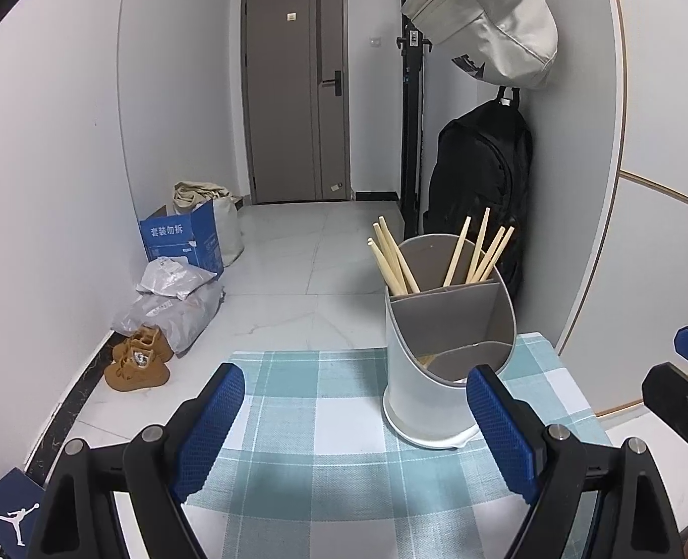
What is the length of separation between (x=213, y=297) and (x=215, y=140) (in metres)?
1.319

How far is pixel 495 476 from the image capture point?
22.2 centimetres

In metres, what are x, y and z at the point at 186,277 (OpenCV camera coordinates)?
(-0.621, -0.012, 1.116)

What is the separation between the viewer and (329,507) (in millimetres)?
213

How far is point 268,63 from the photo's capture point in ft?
6.406

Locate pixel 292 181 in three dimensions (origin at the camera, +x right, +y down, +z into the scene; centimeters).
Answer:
(-42.5, -80.5, 246.2)

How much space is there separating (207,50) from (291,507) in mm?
2316

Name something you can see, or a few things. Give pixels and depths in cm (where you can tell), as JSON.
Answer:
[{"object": "blue box", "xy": [183, 236], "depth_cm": 116.7}, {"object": "teal checked cloth", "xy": [335, 428], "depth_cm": 29.1}, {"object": "beige bag", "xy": [491, 18]}, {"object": "black backpack", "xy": [481, 186], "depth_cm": 42.9}]

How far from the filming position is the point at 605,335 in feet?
1.269

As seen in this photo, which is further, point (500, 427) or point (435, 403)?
point (435, 403)

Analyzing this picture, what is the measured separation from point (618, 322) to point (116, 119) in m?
1.645

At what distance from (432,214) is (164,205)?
1.329 m

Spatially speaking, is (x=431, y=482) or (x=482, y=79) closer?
(x=431, y=482)

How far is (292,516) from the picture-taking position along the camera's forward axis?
0.205m

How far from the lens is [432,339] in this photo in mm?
266

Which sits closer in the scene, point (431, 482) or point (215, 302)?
point (431, 482)

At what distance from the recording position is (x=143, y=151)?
1.113 metres

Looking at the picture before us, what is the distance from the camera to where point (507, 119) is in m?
0.424
